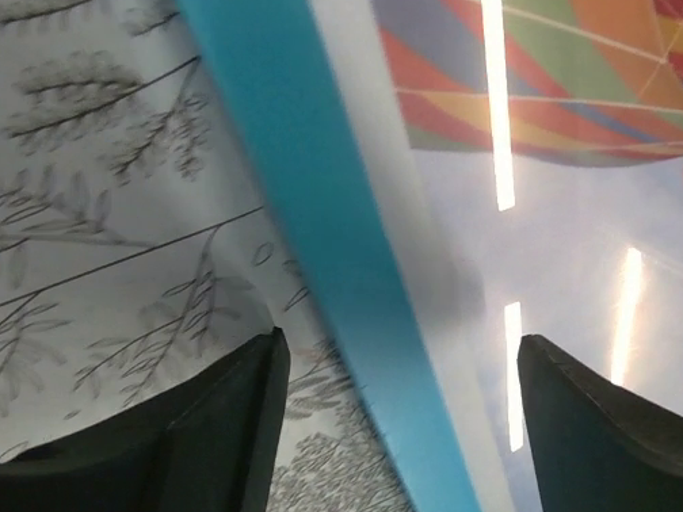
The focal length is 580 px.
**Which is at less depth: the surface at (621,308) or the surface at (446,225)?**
I'd say the surface at (446,225).

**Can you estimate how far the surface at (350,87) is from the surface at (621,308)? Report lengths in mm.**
Around 121 mm.

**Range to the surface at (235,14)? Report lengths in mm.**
Depth: 112 mm.

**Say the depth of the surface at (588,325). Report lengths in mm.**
It's 184 mm away.

